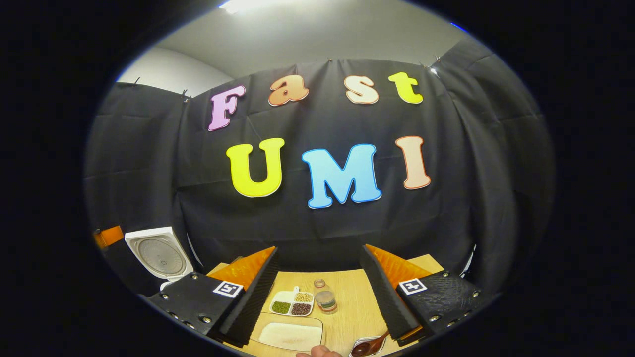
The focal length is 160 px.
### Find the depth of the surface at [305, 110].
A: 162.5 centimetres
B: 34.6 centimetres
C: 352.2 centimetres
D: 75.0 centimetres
D

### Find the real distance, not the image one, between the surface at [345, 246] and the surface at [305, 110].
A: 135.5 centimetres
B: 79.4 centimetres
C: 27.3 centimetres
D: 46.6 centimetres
B

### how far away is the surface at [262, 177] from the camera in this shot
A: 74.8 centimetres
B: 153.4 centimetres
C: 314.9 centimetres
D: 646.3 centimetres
A

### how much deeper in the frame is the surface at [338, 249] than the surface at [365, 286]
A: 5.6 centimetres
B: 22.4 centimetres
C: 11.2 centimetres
B

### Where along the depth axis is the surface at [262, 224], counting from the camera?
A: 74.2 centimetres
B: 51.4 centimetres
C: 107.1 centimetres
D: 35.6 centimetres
A

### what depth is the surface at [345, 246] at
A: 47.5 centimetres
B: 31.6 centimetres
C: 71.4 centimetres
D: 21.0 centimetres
C

